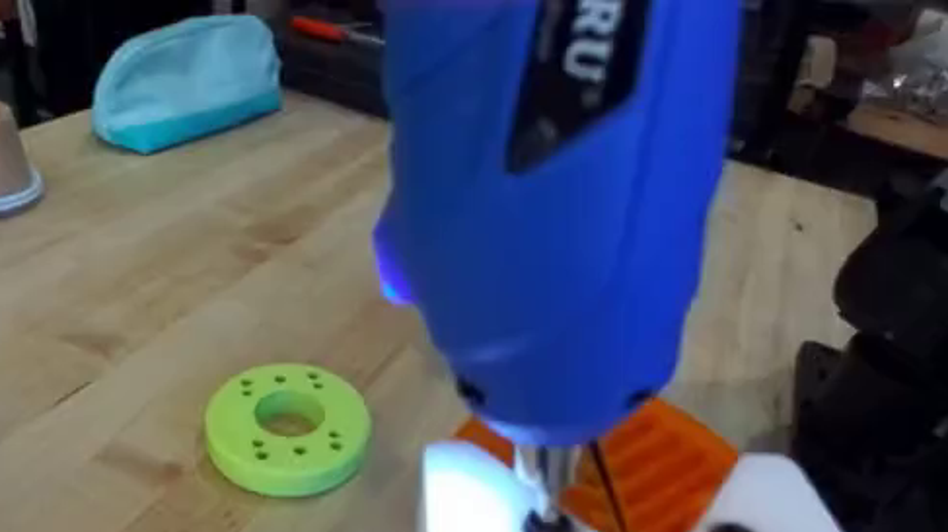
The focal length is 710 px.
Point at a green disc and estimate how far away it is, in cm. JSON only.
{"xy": [289, 425], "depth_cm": 39.9}
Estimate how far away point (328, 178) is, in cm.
67.5
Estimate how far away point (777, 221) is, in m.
0.726
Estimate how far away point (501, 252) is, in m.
0.085
